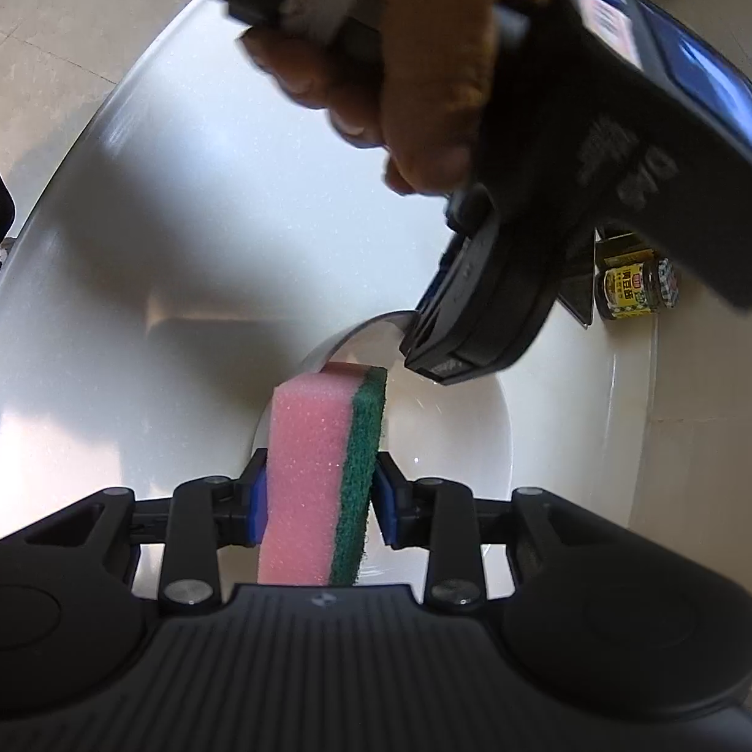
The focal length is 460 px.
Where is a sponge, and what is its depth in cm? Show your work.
Location: (323, 435)
Opposite edges: (267, 470), (371, 478)
Size in pixels = √((371 - 267)² + (478 - 470)²) = 104 px
Actual size ≈ 2.8 cm
Depth = focal length × actual size / size in pixels = 460 × 2.8 / 104 = 12.4 cm
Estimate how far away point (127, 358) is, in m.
0.217
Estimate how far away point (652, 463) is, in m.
0.409
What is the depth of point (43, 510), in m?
0.186
